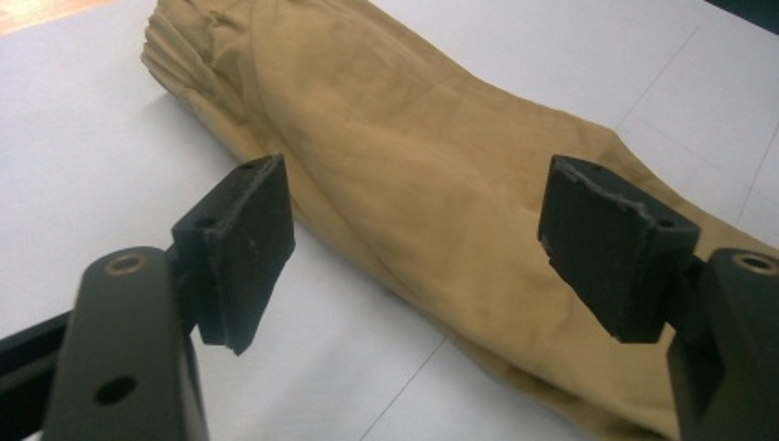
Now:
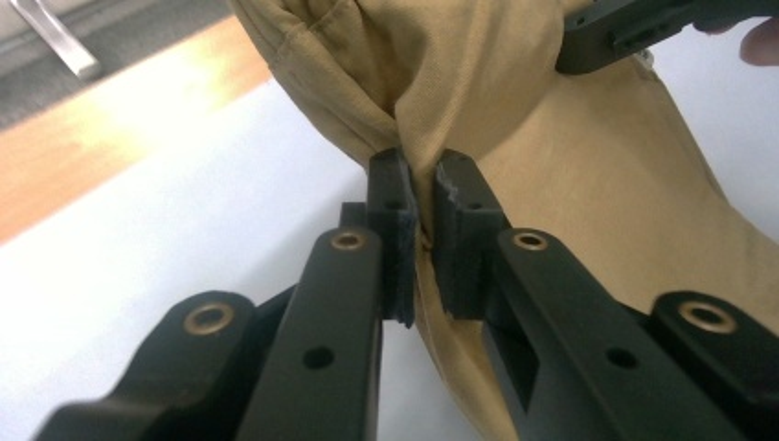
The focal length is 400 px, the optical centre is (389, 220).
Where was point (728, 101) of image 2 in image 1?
[595, 35]
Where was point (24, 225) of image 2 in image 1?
out of view
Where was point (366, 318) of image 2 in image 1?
on the gripper
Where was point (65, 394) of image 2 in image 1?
out of view
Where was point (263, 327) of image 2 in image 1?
on the gripper
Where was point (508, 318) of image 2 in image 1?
on the gripper
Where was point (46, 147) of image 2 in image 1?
out of view
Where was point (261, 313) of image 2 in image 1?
on the gripper
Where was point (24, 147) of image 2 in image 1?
out of view
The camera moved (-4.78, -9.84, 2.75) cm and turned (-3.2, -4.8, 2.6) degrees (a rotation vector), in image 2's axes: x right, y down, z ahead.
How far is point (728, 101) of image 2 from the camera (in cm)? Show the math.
Same point in image 1: (595, 35)
Lens distortion: small
Corrected for the turn = (595, 35) rotated by (3.2, 4.8, -2.6) degrees = (636, -14)
Shift in y = -14 - 101 = -115 px
Pixels from centre = -14 - 220 = -234 px
Depth = (focal length * move down - pixels from centre * move ahead) / shift = (400 * (-9.84) - (-234) * 2.75) / (-115) = (-3936 - (-643.5)) / (-115) = -3292.5 / (-115) = 28.6 cm
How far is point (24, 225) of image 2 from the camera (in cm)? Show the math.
Same point in image 1: out of view, so can't triangulate
Depth ≈ 23.0 cm
